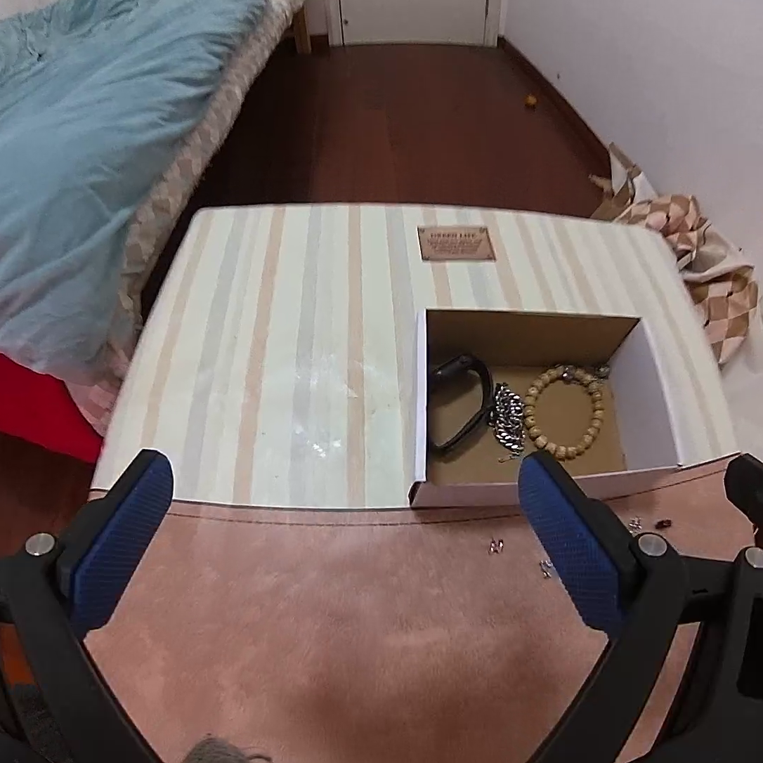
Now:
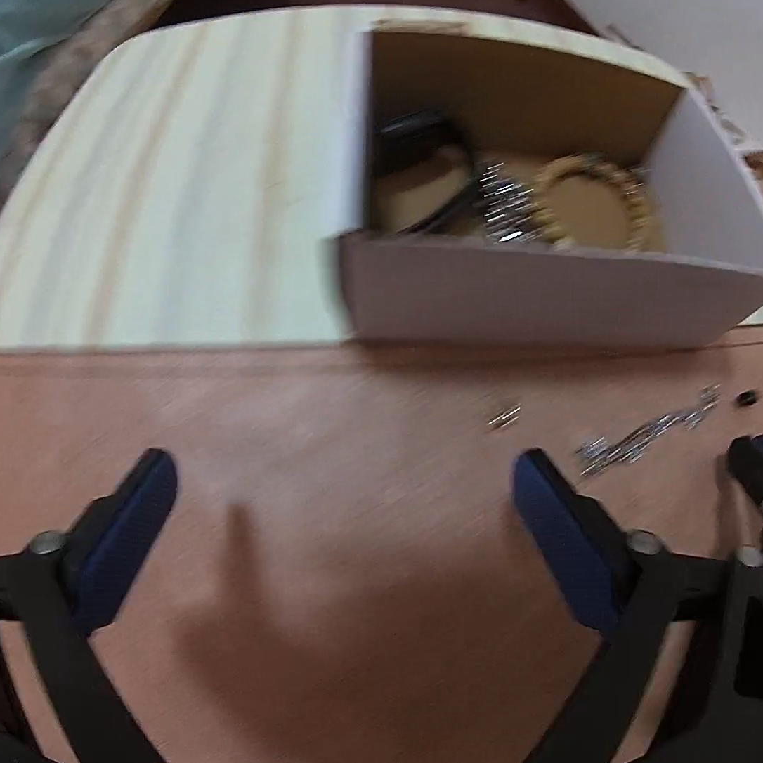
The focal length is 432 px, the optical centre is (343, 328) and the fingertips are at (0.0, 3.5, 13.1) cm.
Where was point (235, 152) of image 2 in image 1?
[327, 364]
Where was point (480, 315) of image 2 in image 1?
[488, 501]
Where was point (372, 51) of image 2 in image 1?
[429, 319]
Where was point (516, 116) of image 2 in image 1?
[519, 349]
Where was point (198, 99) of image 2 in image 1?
[289, 303]
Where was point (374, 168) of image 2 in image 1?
[428, 406]
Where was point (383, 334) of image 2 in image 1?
[428, 505]
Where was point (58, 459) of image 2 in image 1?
[215, 581]
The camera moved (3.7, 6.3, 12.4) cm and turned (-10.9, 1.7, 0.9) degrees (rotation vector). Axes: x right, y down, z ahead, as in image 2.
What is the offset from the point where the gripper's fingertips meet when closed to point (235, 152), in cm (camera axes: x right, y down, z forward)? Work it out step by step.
Match in image 1: (327, 364)
Lens distortion: too large to triangulate
Depth by eye ~ 22.4 cm
Right of the camera ~ -6.1 cm
Down from the camera ~ -9.9 cm
Offset = (right, down, depth) - fingertips = (-6.1, -9.9, 22.4) - (0.0, 3.5, 13.1) = (-6.1, -13.4, 9.3) cm
Between the fingers? no
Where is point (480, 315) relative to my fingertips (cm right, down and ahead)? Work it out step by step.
Match in image 1: (488, 501)
Lens distortion: too large to triangulate
Depth by eye ~ 14.4 cm
Right of the camera ~ 4.8 cm
Down from the camera ~ -0.4 cm
Offset = (right, down, depth) - fingertips = (4.8, -0.4, 14.4) - (0.0, 3.5, 13.1) = (4.8, -3.9, 1.3) cm
Between the fingers? no
